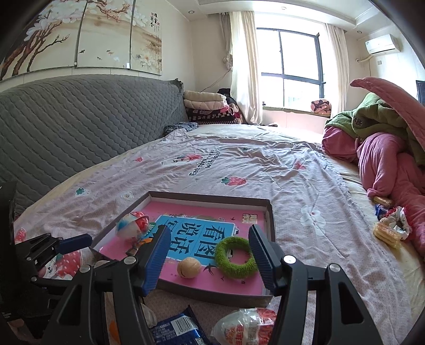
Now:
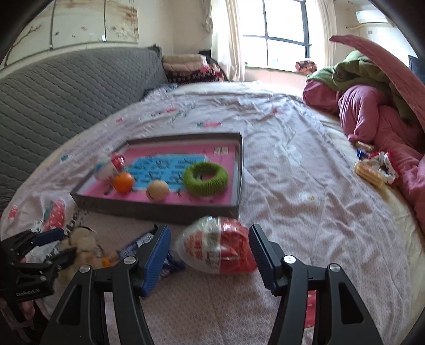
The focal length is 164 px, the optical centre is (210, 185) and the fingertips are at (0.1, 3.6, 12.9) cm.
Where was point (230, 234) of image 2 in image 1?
[268, 327]
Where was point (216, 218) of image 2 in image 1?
[254, 311]
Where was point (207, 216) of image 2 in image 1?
[246, 309]
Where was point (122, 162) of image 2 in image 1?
[147, 222]
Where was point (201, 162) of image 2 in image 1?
[232, 236]
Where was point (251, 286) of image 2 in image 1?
out of view
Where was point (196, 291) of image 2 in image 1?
out of view
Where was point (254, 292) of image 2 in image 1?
out of view
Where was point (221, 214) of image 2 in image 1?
[257, 304]
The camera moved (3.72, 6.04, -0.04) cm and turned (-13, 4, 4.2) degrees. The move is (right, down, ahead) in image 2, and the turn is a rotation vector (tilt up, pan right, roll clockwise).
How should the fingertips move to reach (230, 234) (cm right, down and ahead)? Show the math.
In image 1: (268, 327)
Lens distortion: too large to triangulate
Depth ≈ 13.3 cm
Right of the camera = (x − centre x) × depth / focal length = (230 − 210) × 13.3 / 164 = 1.6 cm
Down from the camera = (y − centre y) × depth / focal length = (234 − 185) × 13.3 / 164 = 4.0 cm
Offset = (right, down, depth) − fingertips = (1.6, 4.0, 13.3) − (0.1, 3.6, 12.9) = (1.5, 0.4, 0.4) cm
Would the fingertips close on that exact spot? yes
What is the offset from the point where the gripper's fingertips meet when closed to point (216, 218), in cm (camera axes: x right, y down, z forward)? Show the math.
In image 1: (254, 311)
Lens distortion: too large to triangulate
Depth ≈ 14.7 cm
Right of the camera = (x − centre x) × depth / focal length = (216 − 210) × 14.7 / 164 = 0.5 cm
Down from the camera = (y − centre y) × depth / focal length = (218 − 185) × 14.7 / 164 = 3.0 cm
Offset = (right, down, depth) − fingertips = (0.5, 3.0, 14.7) − (0.1, 3.6, 12.9) = (0.4, -0.6, 1.8) cm
Would the fingertips close on that exact spot? no
